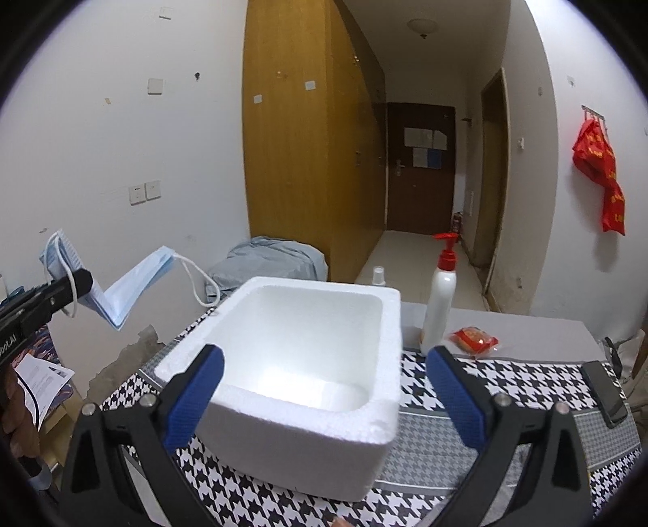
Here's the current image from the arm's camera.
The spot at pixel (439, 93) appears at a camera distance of 104 inches.
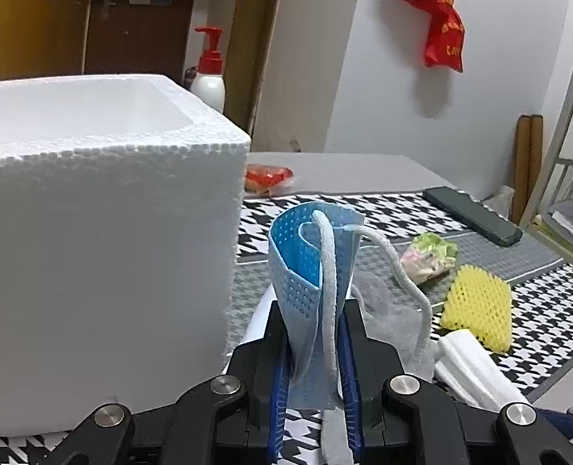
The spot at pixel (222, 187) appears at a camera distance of 6 inches.
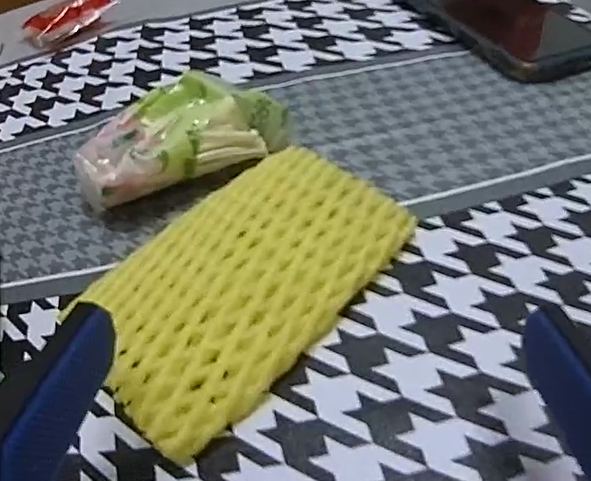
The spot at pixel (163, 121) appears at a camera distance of 8 inches.
